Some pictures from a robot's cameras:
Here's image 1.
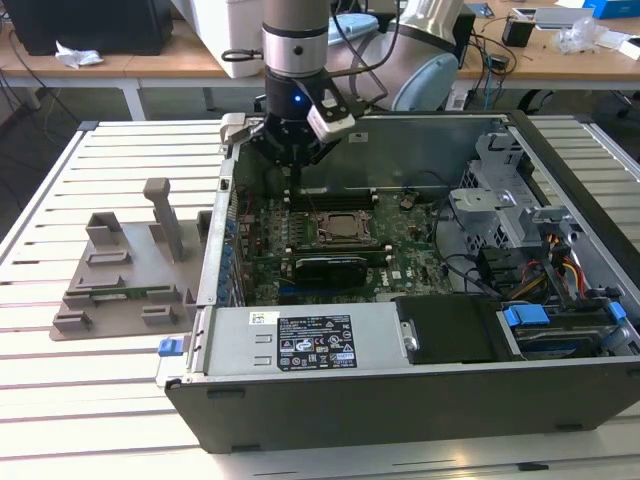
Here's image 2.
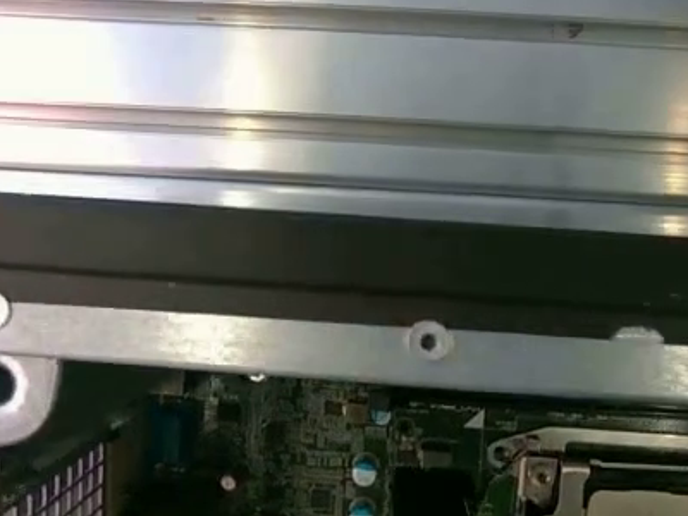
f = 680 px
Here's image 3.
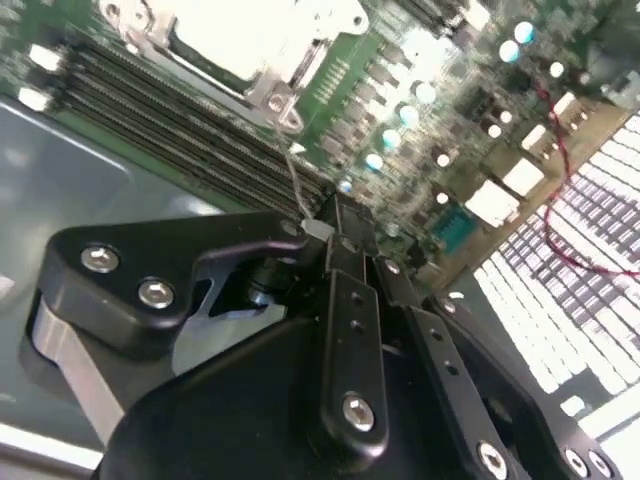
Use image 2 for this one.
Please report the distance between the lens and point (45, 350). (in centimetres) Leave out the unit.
7.9
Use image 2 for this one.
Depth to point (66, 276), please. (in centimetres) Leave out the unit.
7.8
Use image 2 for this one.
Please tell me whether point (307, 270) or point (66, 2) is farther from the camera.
point (66, 2)
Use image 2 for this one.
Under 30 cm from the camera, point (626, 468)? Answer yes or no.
yes
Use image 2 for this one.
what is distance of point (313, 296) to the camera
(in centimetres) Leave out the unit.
7.6
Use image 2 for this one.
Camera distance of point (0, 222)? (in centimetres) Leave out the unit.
7.8
